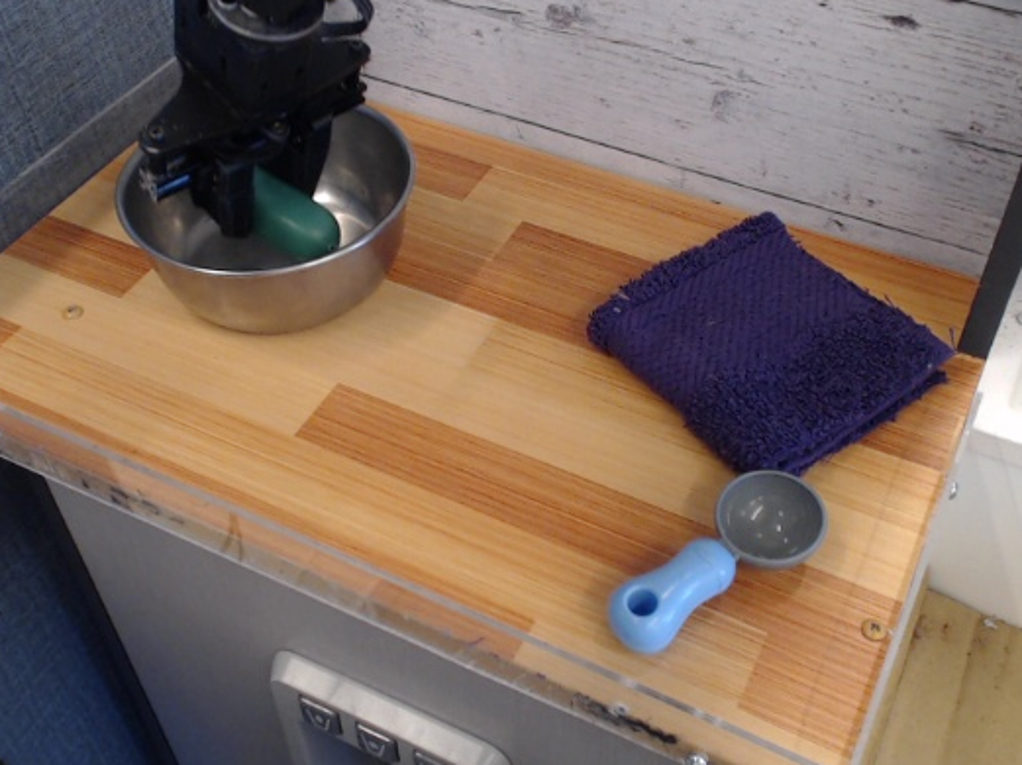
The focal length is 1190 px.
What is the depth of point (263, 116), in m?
0.442
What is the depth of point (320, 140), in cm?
47.7
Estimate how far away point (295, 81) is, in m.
0.442
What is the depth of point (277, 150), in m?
0.495
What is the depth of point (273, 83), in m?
0.433
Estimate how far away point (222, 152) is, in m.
0.446
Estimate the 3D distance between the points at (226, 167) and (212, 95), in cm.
2.7
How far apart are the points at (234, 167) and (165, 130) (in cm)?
3.0
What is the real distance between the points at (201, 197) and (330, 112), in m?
0.065
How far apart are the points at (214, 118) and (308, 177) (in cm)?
6.2
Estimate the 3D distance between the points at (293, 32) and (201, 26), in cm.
4.4
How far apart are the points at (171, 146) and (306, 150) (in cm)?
6.6
